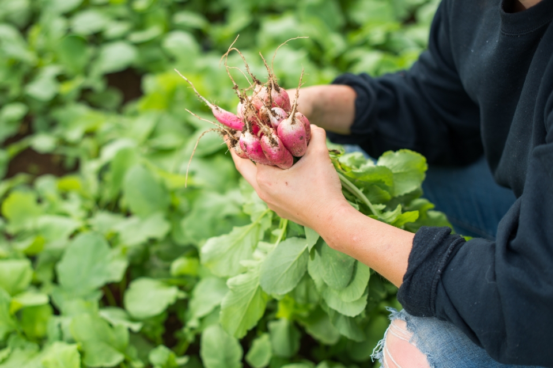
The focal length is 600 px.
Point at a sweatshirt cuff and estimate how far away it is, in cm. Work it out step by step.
Pixel: (427, 269)
Opposite edges: (410, 314), (442, 227)
Apparent size = sqrt((442 - 410)**2 + (314 - 227)**2) = 93 px
Actual size ~ 10.3 cm
Distance = focal length * actual size / apparent size = 600 * 10.3 / 93 = 66.5 cm
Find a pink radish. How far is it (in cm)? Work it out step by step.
Pixel: (294, 130)
Opposite edges: (294, 155), (302, 72)
Apparent size = sqrt((302 - 294)**2 + (155 - 72)**2) = 83 px
Actual size ~ 10.2 cm
Distance = focal length * actual size / apparent size = 600 * 10.2 / 83 = 73.7 cm
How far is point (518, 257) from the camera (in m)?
0.632
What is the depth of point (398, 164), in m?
0.876
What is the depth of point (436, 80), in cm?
97.6
